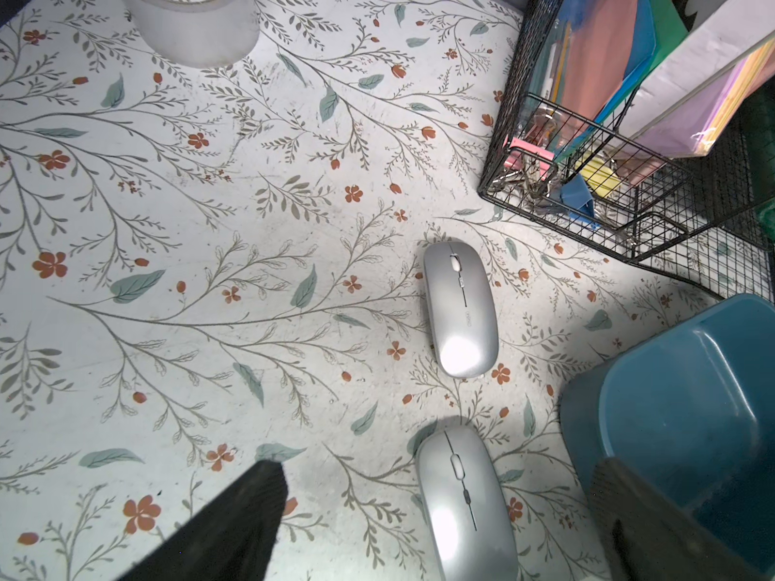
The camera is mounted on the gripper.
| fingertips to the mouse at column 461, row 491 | 6 inches |
